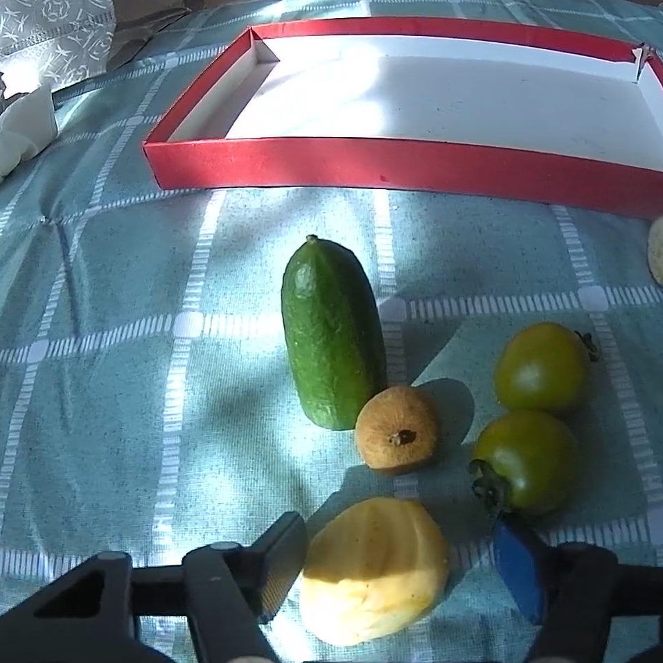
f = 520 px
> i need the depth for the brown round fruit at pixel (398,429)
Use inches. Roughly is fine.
6 inches
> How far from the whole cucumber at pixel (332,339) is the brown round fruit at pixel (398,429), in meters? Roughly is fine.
0.04 meters
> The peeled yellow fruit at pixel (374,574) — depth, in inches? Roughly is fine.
5 inches
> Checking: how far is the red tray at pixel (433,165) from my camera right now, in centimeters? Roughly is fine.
23 centimeters
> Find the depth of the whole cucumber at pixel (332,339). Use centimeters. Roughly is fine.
15 centimeters
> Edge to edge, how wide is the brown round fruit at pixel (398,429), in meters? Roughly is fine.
0.03 meters
